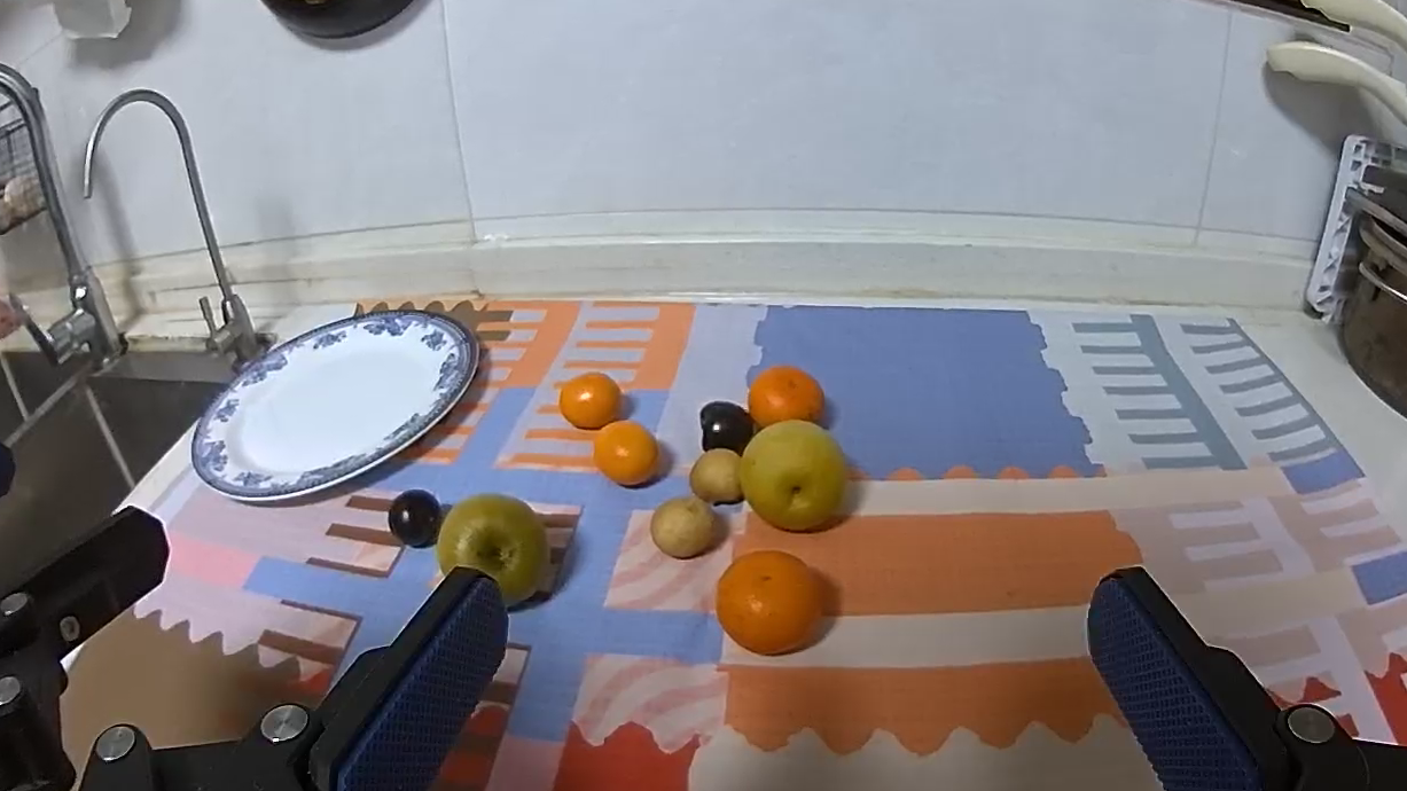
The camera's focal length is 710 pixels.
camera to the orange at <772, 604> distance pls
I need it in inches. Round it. 10 inches
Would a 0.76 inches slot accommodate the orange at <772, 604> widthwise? No
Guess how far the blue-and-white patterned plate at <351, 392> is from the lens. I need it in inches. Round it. 16 inches
